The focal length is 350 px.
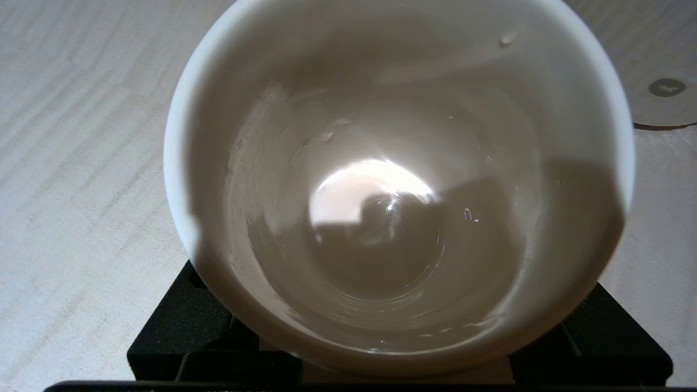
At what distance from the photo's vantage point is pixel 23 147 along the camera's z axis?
17.2cm

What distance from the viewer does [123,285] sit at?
0.156 m

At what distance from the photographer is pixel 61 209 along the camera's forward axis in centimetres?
16.5

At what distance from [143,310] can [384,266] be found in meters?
0.108

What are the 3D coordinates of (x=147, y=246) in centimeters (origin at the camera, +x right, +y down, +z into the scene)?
(-9.3, 2.2, 16.0)

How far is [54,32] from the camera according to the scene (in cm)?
18.8

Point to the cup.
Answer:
(392, 164)

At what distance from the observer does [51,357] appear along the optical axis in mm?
148

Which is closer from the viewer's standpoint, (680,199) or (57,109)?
(680,199)

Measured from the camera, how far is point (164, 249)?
15.9cm

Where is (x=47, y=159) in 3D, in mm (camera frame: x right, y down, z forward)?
(-150, -20, 171)

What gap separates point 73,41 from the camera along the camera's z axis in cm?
18.7

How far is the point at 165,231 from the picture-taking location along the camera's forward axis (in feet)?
0.529

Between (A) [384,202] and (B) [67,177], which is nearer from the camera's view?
(A) [384,202]

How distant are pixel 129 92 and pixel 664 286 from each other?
263mm

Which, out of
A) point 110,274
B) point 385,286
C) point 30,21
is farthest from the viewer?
point 30,21

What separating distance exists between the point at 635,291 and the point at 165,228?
0.206 meters

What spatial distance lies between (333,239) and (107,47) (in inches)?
6.47
